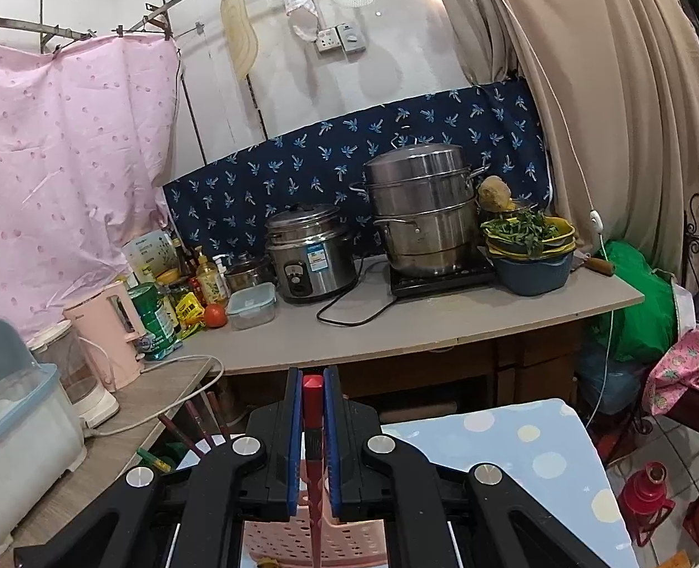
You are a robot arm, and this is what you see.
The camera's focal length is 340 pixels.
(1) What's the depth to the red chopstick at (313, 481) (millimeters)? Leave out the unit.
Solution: 109
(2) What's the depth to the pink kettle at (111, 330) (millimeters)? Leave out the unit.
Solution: 692
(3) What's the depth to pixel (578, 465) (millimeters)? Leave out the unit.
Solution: 338
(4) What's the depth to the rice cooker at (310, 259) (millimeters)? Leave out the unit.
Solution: 971
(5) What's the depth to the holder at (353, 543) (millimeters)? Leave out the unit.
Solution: 284
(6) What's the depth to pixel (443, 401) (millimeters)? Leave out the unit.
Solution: 1152
